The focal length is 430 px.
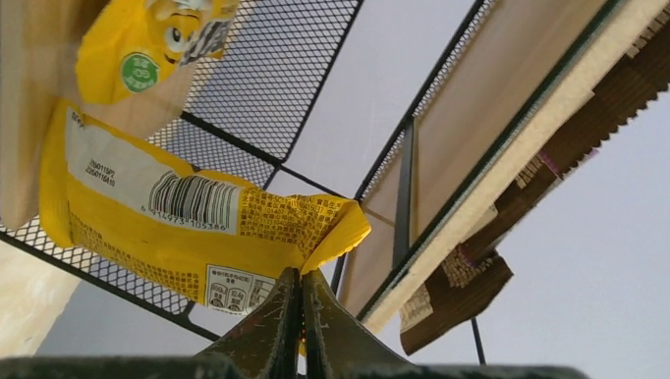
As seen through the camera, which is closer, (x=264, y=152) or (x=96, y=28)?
(x=96, y=28)

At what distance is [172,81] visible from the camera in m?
0.256

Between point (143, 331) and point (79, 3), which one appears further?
point (143, 331)

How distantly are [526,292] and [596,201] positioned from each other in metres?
0.148

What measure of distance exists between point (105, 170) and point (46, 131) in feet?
0.100

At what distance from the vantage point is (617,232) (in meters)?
0.508

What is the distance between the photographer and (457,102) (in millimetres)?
206

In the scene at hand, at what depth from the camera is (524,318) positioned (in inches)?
18.00

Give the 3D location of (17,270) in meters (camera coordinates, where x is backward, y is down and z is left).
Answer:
(-0.214, 0.043, 0.169)

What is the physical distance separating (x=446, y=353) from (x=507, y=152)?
35.7cm

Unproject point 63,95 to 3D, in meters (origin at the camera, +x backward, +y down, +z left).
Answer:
(-0.158, -0.036, 0.104)

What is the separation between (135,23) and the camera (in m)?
0.148

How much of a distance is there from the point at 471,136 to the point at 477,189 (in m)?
0.033

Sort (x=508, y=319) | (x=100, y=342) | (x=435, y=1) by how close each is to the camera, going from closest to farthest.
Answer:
(x=100, y=342), (x=508, y=319), (x=435, y=1)

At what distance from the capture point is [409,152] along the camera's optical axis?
24.0cm

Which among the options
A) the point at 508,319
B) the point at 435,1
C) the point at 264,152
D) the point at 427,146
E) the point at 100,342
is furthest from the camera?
the point at 435,1

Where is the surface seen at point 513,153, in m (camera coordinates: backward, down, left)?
(-0.124, -0.010, -0.051)

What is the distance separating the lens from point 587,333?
46.8 cm

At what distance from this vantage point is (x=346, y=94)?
1.569 ft

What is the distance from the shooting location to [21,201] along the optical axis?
0.538ft

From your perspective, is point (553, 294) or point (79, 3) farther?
point (553, 294)

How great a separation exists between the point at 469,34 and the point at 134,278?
0.719 feet

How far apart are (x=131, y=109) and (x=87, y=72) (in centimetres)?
7.7
